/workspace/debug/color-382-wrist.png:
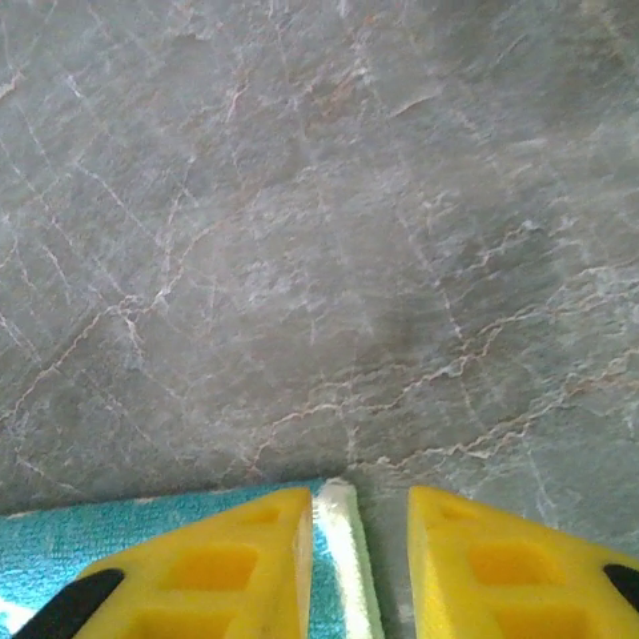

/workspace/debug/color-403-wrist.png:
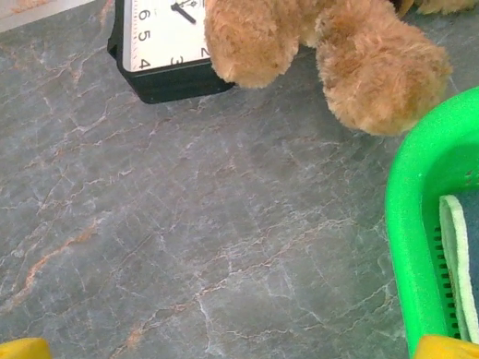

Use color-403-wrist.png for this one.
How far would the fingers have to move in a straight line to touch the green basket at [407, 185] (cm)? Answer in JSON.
{"answer_cm": 13.2}
